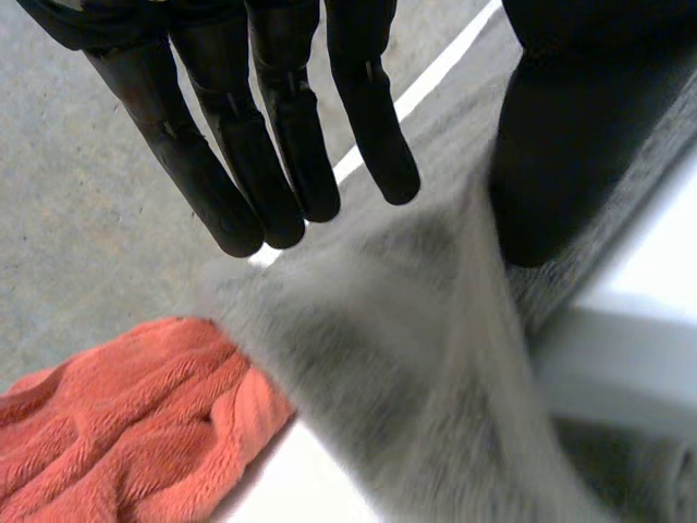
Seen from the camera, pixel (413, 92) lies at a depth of 67.9cm.
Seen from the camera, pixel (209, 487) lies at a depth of 17.7cm.
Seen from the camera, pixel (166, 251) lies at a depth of 58.2cm.
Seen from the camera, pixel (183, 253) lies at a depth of 59.2cm.
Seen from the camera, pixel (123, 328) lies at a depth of 56.8cm.
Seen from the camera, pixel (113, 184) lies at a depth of 55.0cm.
